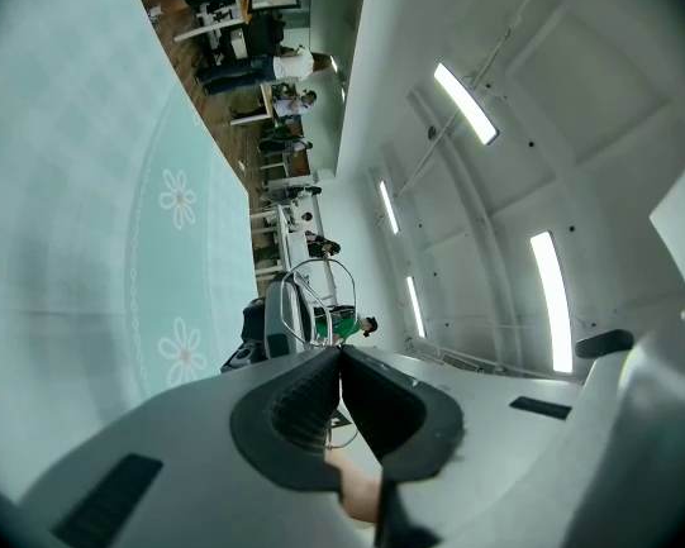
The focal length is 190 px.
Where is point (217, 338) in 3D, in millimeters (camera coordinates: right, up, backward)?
(-314, -170, -424)

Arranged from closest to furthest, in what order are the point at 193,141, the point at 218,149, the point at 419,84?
the point at 193,141 < the point at 218,149 < the point at 419,84

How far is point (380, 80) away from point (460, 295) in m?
4.06

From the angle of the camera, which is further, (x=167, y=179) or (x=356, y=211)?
(x=356, y=211)

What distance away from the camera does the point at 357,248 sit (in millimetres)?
4417

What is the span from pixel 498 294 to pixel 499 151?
2007 millimetres

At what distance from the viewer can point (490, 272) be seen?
240.7 centimetres

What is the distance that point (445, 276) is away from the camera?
3466 mm

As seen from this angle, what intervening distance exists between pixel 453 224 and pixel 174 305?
364.0 centimetres

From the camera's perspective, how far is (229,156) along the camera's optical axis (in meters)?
2.19

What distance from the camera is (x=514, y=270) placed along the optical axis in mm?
2145

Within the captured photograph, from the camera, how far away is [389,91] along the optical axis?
2.53 meters

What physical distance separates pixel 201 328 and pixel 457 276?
3.67m

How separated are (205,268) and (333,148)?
4.93 metres

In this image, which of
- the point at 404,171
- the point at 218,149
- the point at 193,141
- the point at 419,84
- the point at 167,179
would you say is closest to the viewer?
the point at 167,179

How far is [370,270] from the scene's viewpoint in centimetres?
440.7

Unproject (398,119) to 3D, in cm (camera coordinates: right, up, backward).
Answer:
(120.8, 322.4, -320.2)

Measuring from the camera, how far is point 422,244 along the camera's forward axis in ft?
13.01

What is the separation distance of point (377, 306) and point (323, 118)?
512.8 cm

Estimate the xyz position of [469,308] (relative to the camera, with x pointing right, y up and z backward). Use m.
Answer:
(2.201, -0.631, -3.008)

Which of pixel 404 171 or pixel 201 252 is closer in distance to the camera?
pixel 201 252

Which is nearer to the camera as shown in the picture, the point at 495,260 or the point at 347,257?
the point at 495,260

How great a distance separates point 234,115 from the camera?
2.24 meters
